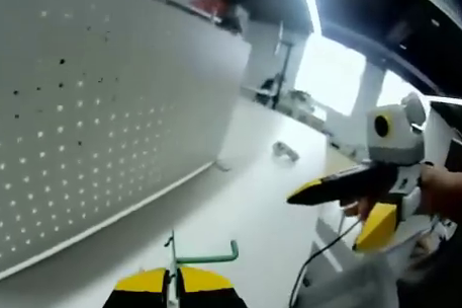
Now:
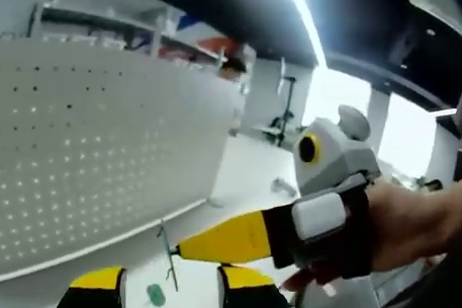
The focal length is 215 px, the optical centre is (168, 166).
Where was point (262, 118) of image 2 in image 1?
[254, 79]
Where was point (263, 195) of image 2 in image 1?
[266, 158]
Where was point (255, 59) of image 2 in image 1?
[247, 20]
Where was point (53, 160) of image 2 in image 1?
[61, 128]
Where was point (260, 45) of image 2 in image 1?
[255, 7]
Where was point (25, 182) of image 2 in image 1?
[27, 159]
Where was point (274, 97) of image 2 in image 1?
[269, 60]
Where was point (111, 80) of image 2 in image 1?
[131, 31]
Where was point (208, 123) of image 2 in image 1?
[222, 83]
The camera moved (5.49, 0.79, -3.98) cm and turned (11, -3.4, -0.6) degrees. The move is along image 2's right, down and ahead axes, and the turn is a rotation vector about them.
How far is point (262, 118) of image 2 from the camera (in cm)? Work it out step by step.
Match in image 1: (254, 79)
Lens distortion: too large to triangulate
Depth by eye ≈ 478.3 cm
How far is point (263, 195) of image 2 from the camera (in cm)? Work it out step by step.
Match in image 1: (266, 158)
Lens distortion: too large to triangulate
Depth by eye ≈ 78.9 cm
